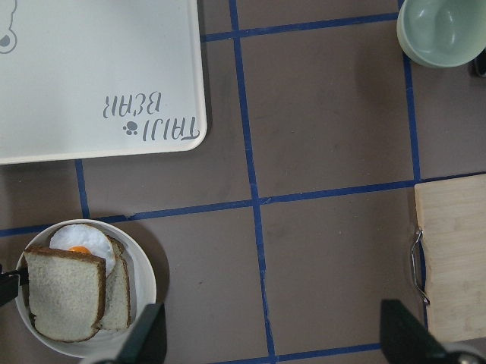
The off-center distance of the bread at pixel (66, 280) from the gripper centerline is 9.9 in left.
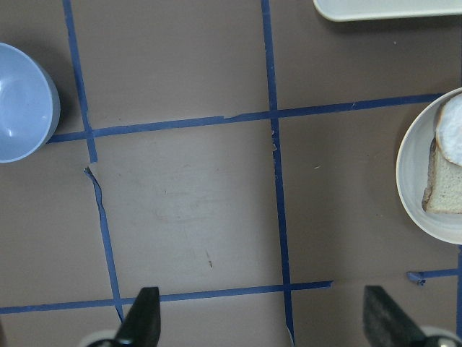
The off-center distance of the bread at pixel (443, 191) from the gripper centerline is 9.9 in right.
